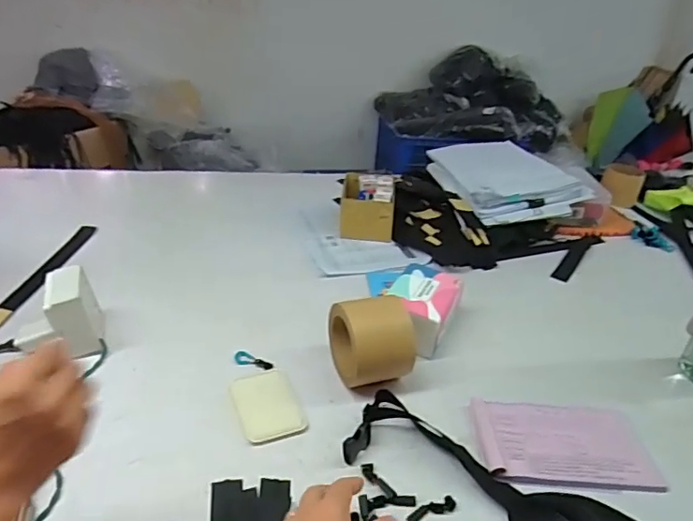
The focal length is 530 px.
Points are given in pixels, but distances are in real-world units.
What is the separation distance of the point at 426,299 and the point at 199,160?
1.452 m

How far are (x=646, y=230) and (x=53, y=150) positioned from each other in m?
1.773

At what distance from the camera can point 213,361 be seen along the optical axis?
693mm

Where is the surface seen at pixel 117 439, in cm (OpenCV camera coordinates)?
(-24.8, 19.4, 57.7)

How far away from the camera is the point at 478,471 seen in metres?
0.564

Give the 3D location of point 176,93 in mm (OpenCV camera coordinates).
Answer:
(-640, -629, 2006)

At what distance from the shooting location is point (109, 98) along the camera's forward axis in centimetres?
194.4

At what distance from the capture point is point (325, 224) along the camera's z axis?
1.032 metres

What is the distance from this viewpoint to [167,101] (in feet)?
6.528

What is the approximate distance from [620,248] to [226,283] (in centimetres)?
74.0

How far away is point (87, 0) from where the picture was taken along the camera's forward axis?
1921 millimetres

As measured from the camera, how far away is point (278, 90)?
2220 mm

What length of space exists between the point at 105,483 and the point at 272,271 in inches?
16.81

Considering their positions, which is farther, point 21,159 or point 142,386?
point 21,159

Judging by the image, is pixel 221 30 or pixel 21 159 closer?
pixel 21 159

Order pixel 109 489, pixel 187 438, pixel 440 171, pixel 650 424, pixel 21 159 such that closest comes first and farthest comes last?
pixel 109 489 < pixel 187 438 < pixel 650 424 < pixel 440 171 < pixel 21 159

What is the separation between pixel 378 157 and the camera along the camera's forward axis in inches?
92.77

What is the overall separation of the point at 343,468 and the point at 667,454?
0.518m

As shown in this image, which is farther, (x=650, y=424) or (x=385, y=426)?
(x=650, y=424)

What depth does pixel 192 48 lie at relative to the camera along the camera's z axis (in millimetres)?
2014

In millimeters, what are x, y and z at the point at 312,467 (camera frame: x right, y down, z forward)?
(-36, 218, 562)

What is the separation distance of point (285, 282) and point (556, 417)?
0.441 m

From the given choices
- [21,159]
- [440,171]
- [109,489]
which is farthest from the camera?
[21,159]
